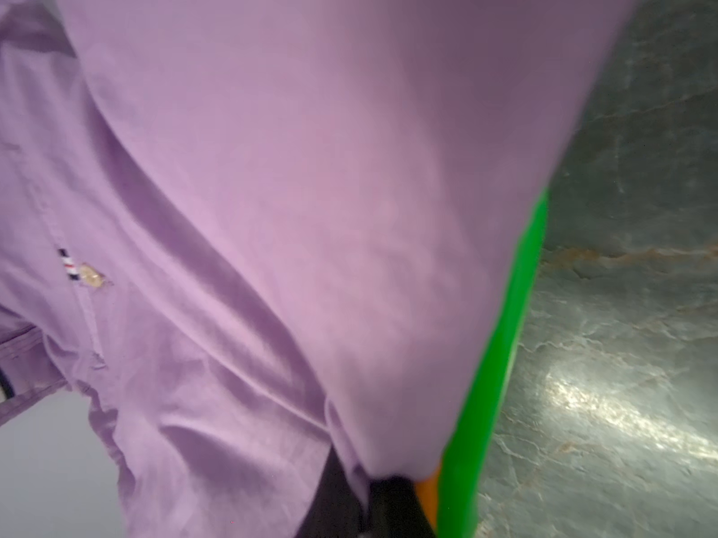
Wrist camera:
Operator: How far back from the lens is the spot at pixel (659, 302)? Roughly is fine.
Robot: The depth of the spot at pixel (659, 302) is 0.12 m.
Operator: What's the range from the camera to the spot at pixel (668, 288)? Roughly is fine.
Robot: The z-distance from the camera to the spot at pixel (668, 288) is 0.12 m.
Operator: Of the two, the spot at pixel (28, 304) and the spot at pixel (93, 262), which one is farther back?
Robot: Of the two, the spot at pixel (28, 304) and the spot at pixel (93, 262), the farther is the spot at pixel (28, 304).
